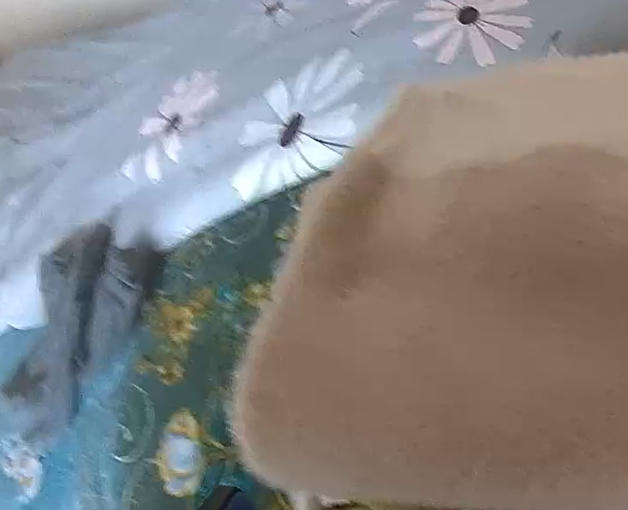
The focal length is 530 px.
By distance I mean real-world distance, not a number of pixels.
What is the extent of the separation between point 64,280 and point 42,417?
0.597ft

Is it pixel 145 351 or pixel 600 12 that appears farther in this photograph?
pixel 145 351

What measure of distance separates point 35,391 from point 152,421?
0.700 feet

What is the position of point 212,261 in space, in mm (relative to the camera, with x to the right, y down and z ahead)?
(-121, 6, 619)

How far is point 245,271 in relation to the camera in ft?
1.880

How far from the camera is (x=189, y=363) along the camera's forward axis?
544 mm

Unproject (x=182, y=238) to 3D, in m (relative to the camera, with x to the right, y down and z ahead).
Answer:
(-0.174, -0.024, 0.681)

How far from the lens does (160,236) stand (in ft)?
2.233

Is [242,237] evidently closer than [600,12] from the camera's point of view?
No

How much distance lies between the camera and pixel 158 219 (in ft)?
2.222

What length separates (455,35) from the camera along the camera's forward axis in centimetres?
52.2

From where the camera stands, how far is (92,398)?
0.608 m

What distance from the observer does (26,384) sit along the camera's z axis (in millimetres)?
644

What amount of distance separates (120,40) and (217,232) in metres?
0.954

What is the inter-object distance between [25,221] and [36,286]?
20.2 centimetres

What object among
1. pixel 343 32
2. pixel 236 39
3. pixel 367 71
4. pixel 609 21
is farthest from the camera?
pixel 236 39

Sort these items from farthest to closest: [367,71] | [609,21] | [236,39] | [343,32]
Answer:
1. [236,39]
2. [343,32]
3. [367,71]
4. [609,21]

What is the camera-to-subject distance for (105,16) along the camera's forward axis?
1704 mm

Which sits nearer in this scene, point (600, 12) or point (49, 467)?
point (600, 12)

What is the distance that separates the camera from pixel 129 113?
0.932 m

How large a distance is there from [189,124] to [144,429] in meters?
0.407

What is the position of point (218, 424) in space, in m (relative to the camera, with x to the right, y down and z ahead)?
(-0.095, 0.153, 0.474)

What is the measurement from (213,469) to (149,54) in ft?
3.199
